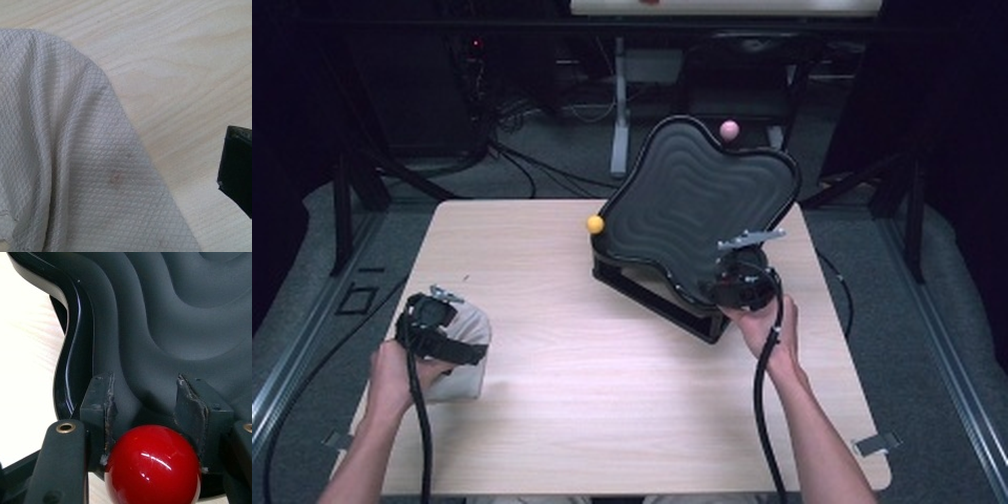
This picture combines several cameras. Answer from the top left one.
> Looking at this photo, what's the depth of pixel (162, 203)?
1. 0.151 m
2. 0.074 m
1
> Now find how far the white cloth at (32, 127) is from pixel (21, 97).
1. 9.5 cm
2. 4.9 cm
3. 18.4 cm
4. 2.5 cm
4
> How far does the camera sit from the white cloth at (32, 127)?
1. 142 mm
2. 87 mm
1
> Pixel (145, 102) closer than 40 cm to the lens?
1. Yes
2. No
1
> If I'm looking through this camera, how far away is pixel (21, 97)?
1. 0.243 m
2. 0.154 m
2
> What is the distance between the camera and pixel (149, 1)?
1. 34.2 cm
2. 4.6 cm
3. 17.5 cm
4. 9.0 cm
3
